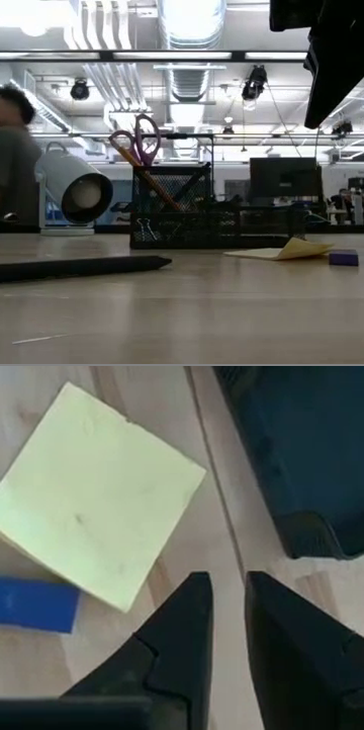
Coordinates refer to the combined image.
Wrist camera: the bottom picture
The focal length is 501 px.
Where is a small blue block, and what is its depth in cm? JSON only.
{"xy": [17, 603], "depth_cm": 21.0}
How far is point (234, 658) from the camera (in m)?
0.24
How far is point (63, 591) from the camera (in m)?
0.21
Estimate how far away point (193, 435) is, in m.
0.24
